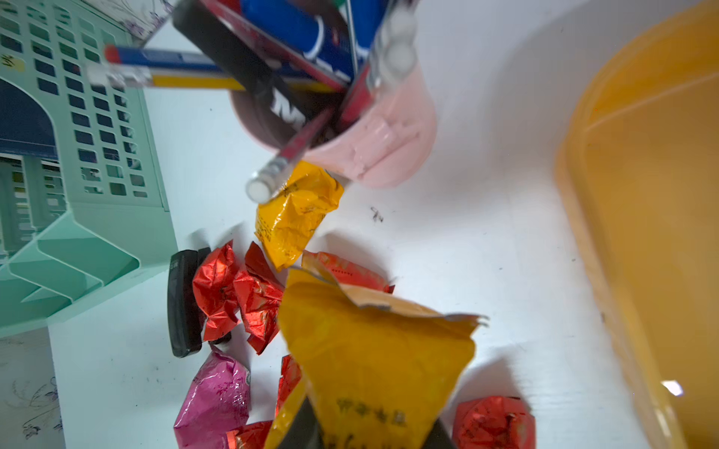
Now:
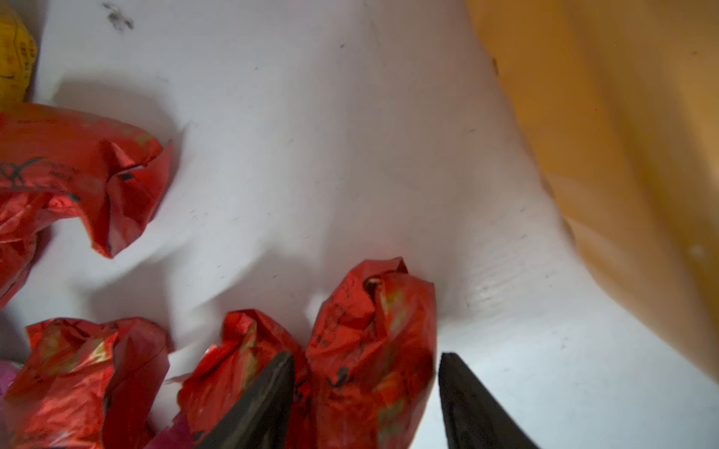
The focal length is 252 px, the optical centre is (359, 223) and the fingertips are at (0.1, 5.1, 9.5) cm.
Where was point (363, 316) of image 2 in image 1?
[497, 428]
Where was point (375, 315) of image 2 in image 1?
[508, 432]
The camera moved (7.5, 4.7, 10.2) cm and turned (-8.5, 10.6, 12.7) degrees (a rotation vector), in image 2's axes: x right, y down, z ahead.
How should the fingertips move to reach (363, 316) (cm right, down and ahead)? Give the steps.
Match in image 1: (497, 428)
Lens distortion: small
Without the rotation = (497, 428) rotated by (8.5, -10.6, -12.7) degrees = (463, 335)
Disparity in x = 463 - 363 = 100 px
Pixels from centre = 463 - 359 = 104 px
Depth = (focal length * move right - pixels from centre * move ahead) / disparity = (252 * 7.5 - 104 * 10.2) / 100 = (1890 - 1060.8) / 100 = 829.2 / 100 = 8.3 cm
Right of the camera: about 0.1 cm
Down from the camera: about 2.9 cm
From the fingertips = (right, down, depth) - fingertips = (0.1, 2.9, 8.3) - (0.1, 5.1, 9.5) = (0.0, -2.2, -1.2) cm
Would the fingertips close on that exact spot? no
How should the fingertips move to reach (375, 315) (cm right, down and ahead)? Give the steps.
Match in image 1: (508, 432)
Lens distortion: small
Without the rotation = (508, 432) rotated by (8.5, -10.6, -12.7) degrees = (471, 335)
Disparity in x = 471 - 375 = 96 px
Pixels from centre = 471 - 359 = 112 px
Depth = (focal length * move right - pixels from centre * move ahead) / disparity = (252 * 7.5 - 112 * 10.2) / 96 = (1890 - 1142.4) / 96 = 747.6 / 96 = 7.8 cm
Right of the camera: about 0.5 cm
Down from the camera: about 2.7 cm
From the fingertips = (right, down, depth) - fingertips = (0.5, 2.7, 7.8) - (0.1, 5.1, 9.5) = (0.4, -2.4, -1.7) cm
Would the fingertips close on that exact spot? no
